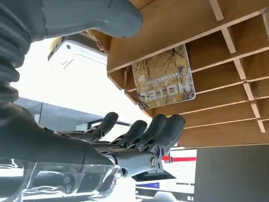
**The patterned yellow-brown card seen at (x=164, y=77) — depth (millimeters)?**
The camera is 140 mm from the patterned yellow-brown card seen at (x=164, y=77).

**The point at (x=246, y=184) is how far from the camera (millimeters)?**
Approximately 238 mm.

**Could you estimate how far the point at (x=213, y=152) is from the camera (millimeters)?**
The point at (x=213, y=152) sits about 287 mm away.

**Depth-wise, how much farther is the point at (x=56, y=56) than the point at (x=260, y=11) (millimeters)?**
Around 153 mm deeper.

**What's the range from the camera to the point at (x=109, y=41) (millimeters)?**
I'd say 159 mm.

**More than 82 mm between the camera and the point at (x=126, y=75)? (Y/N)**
Y

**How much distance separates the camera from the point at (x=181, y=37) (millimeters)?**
Roughly 112 mm.

